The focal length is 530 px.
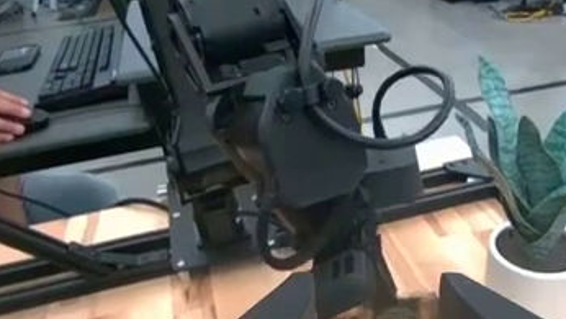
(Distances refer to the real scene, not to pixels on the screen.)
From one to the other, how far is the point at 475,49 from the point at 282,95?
395.5 centimetres

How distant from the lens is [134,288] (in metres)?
0.627

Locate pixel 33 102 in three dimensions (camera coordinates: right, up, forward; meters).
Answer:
(-0.433, 0.097, 0.981)

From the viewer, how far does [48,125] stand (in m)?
0.933

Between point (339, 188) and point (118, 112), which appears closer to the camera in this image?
point (339, 188)

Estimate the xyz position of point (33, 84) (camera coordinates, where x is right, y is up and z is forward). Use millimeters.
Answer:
(-472, 140, 1071)

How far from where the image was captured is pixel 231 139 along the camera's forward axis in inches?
13.46

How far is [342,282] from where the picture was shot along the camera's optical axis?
0.327 m

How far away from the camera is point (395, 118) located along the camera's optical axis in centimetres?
301.2

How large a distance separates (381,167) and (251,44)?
119mm

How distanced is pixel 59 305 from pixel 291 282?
23.65 inches

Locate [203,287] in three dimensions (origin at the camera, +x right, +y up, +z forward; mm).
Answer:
(-90, -148, 614)

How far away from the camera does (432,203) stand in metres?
0.686

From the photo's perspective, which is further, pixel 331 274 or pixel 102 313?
pixel 102 313

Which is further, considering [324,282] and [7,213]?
[7,213]

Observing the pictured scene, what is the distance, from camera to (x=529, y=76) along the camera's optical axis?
334.3 cm

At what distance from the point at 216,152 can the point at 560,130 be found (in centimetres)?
34.4

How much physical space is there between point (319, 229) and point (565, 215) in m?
0.235

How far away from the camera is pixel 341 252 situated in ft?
1.121

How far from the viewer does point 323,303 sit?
0.330m

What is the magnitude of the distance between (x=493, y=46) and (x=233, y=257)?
3.754 m

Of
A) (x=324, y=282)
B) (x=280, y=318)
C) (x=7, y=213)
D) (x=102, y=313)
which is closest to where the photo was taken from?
(x=280, y=318)

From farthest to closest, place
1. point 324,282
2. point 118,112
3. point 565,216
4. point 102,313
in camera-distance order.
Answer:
1. point 118,112
2. point 102,313
3. point 565,216
4. point 324,282
